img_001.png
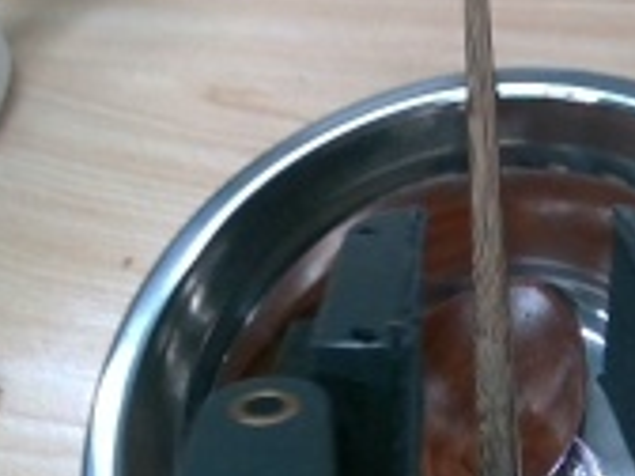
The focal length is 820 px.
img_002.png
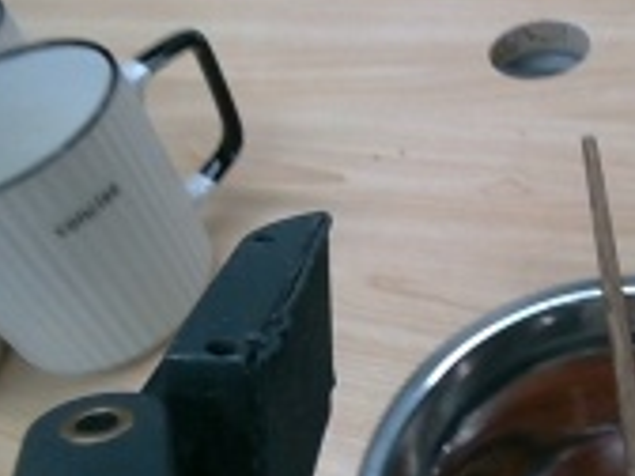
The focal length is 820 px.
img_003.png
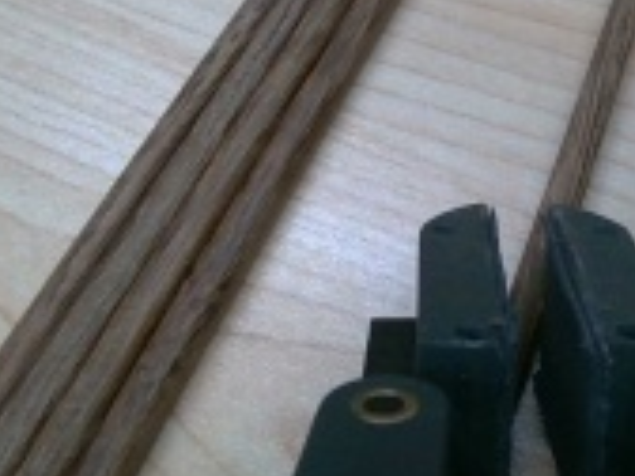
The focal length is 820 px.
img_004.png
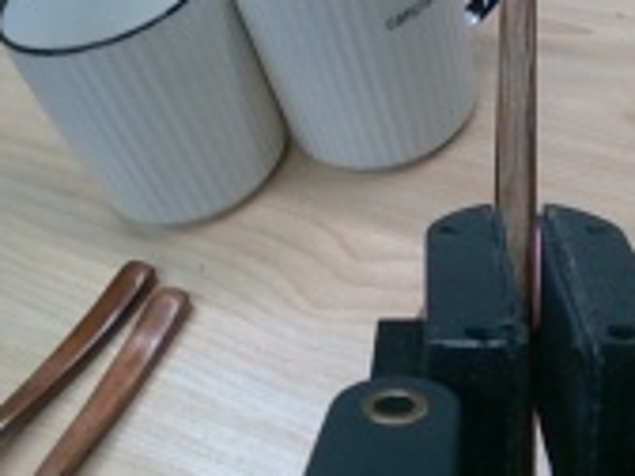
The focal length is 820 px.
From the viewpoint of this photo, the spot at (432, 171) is 341 mm away.
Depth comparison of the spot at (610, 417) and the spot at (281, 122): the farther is the spot at (281, 122).
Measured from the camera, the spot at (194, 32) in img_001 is 274 mm away.
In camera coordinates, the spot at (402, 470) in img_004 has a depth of 61 mm.
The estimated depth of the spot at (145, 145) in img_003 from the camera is 134 mm.
